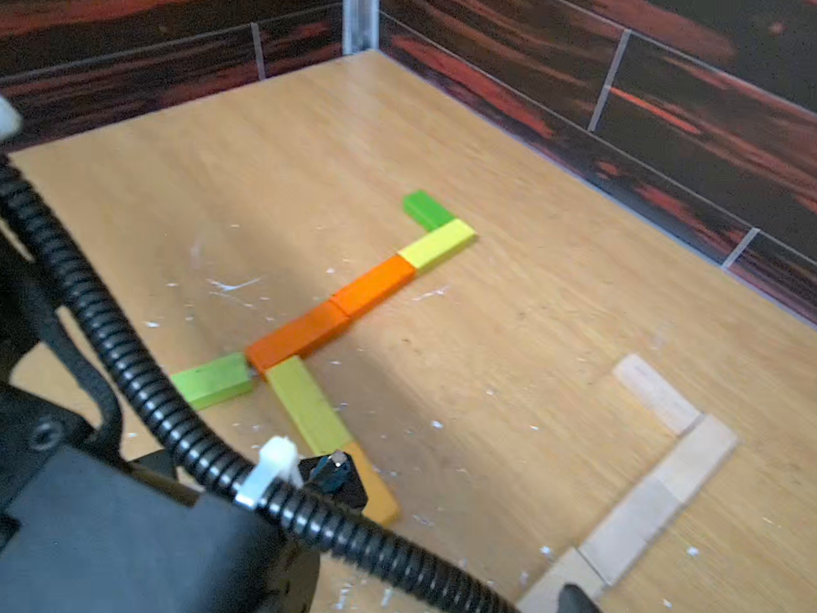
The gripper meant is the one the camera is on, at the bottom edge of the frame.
To reach the green block seen at column 206, row 385, the hand has to go left.
I need to move sideways to line up with the yellow-green block seen at column 453, row 236, and the move is 0.044 metres to the right.
Measured along the approach axis, the fingertips are short of the yellow-green block seen at column 453, row 236 by 0.421 metres.
